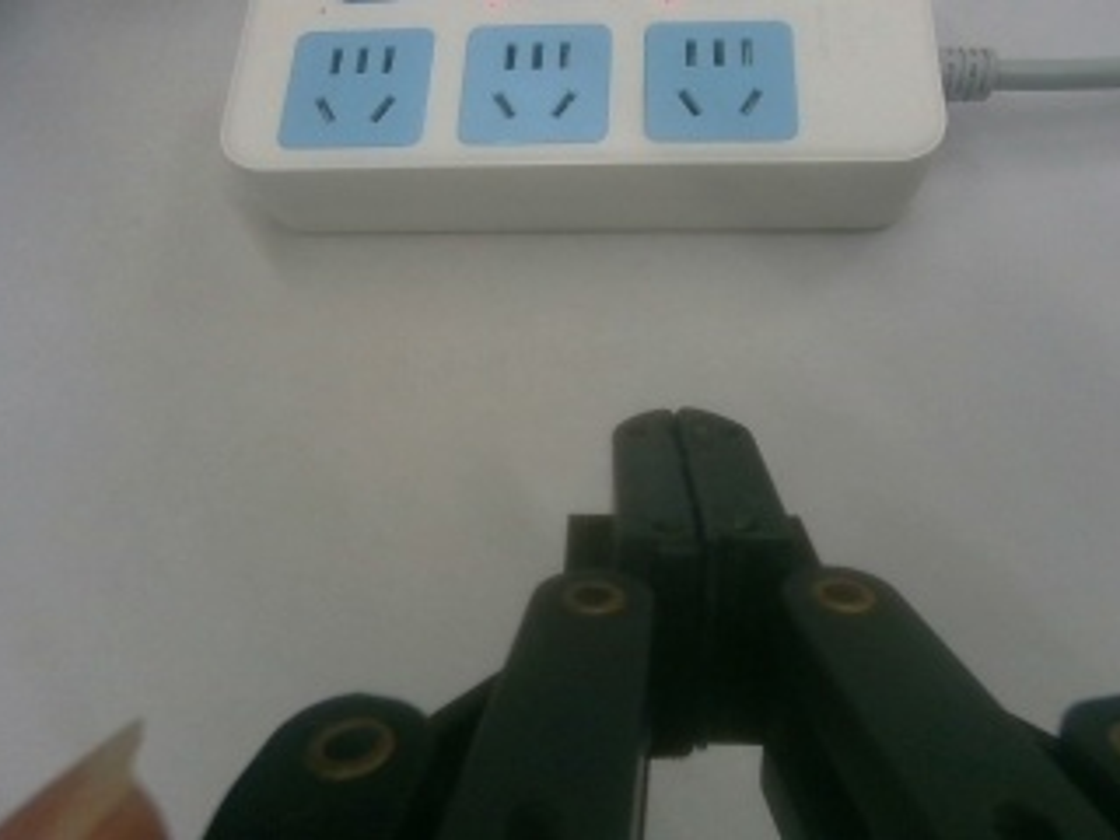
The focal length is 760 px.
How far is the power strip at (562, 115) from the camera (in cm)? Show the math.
Physical span ≈ 16.4 cm
Edge pixels: (225, 115), (943, 115)
Span in the image = 943 - 225 = 718 px
Distance from the camera = focal length × physical span / span in the image = 760 × 16.4 / 718 = 17.4 cm
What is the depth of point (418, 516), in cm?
17.6
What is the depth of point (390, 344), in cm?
18.9
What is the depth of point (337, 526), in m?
0.176
